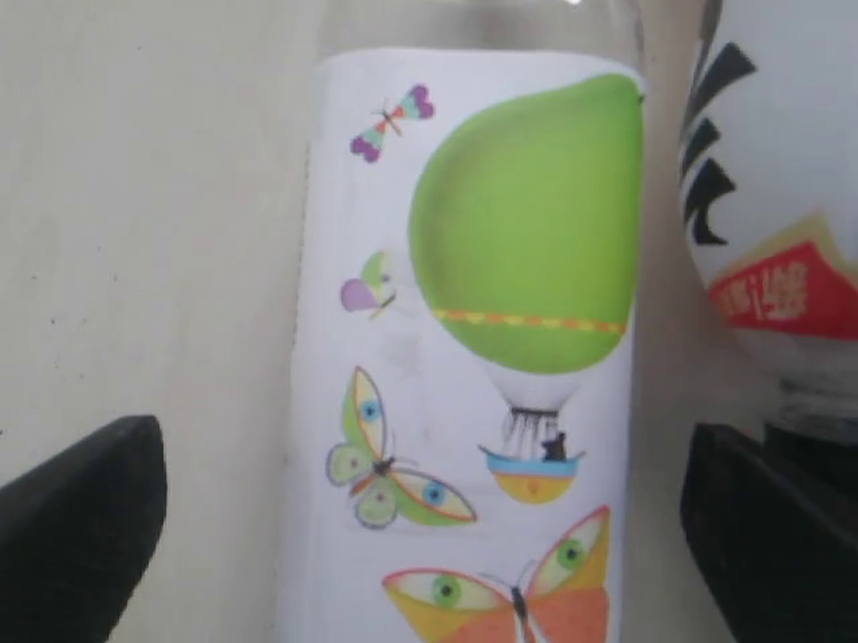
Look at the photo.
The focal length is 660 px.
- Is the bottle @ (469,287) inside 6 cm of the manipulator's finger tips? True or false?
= true
